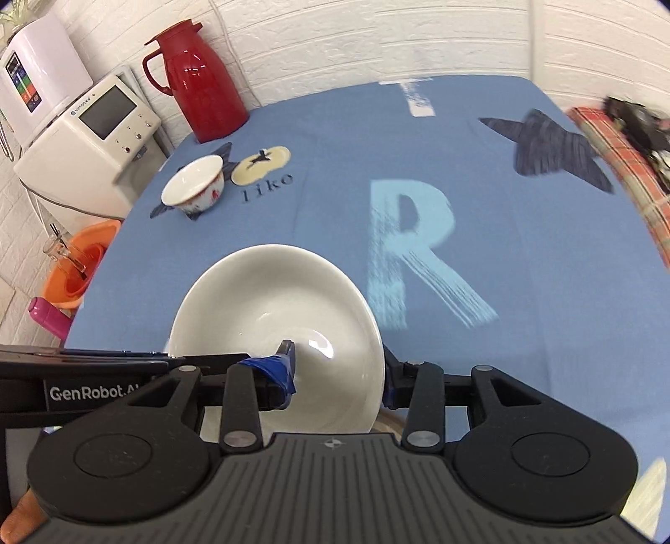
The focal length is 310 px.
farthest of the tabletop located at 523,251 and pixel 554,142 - Pixel 554,142
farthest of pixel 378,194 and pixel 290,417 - Pixel 378,194
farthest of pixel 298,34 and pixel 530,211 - Pixel 298,34
